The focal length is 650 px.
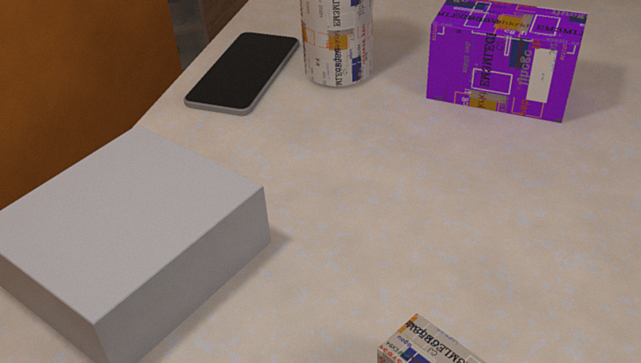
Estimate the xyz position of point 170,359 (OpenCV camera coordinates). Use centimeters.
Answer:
(-10.1, 11.9, 43.4)

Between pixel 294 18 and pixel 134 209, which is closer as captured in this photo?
pixel 134 209

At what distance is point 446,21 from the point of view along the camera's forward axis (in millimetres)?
607

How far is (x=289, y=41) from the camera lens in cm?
74.8

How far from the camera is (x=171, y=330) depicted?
450mm

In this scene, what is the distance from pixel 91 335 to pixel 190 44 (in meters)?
2.121

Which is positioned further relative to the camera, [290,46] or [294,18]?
[294,18]

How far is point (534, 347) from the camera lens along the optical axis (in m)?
0.428

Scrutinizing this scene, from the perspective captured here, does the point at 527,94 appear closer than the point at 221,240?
No

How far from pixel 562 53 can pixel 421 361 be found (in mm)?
332

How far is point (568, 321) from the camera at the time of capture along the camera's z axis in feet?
1.449

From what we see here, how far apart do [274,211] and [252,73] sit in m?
0.213

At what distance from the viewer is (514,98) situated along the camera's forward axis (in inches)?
24.35

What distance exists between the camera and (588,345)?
1.400 ft

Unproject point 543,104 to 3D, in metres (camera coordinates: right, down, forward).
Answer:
(0.210, -0.072, 0.610)

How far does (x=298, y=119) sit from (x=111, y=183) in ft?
0.712

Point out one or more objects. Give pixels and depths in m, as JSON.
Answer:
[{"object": "box", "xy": [504, 57], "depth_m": 0.596}, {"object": "phone", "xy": [242, 74], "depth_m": 0.697}]

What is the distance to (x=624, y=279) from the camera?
46.8cm
